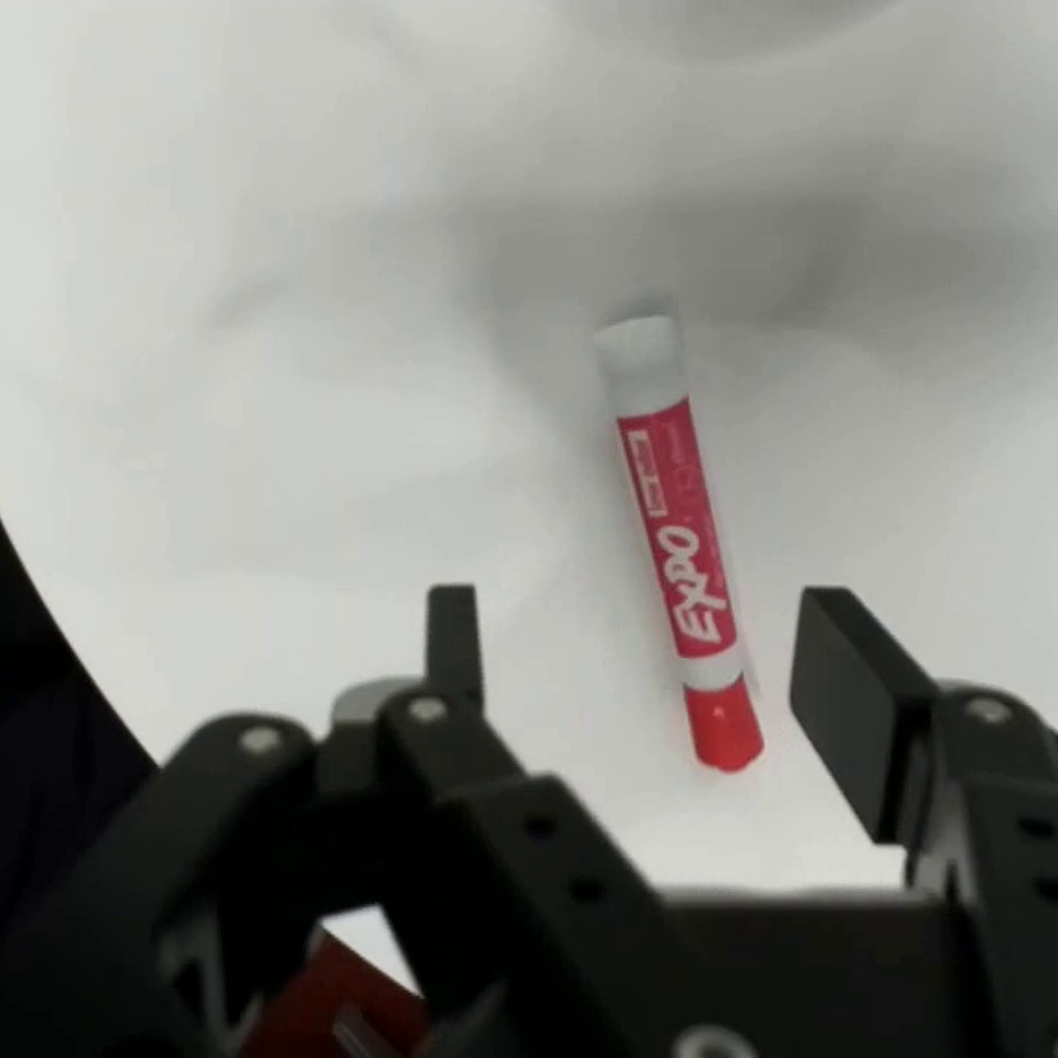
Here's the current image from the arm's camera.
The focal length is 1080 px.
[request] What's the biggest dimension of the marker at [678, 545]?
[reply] Approximately 135 mm
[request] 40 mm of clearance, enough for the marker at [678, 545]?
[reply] Yes
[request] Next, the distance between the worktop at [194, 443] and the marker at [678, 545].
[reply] Approximately 154 mm
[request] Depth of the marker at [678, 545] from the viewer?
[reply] Approximately 289 mm
